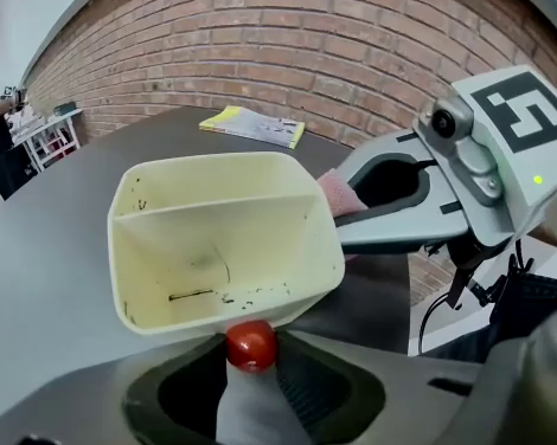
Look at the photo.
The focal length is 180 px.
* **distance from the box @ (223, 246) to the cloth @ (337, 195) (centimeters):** 8.1
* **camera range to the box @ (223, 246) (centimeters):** 11.6
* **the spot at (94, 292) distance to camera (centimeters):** 11.6
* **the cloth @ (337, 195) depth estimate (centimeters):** 11.3
